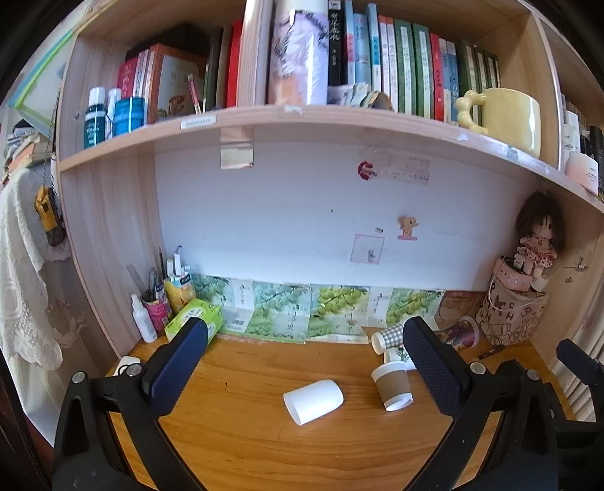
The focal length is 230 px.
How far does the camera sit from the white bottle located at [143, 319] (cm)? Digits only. 44.6
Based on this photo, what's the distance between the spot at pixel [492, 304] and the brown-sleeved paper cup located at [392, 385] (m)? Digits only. 0.392
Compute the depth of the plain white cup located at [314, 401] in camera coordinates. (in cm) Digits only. 32.5
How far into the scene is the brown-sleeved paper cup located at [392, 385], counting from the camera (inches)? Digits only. 14.2
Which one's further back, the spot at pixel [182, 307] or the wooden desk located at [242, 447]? spot at pixel [182, 307]
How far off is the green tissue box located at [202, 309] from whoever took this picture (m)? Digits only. 0.520
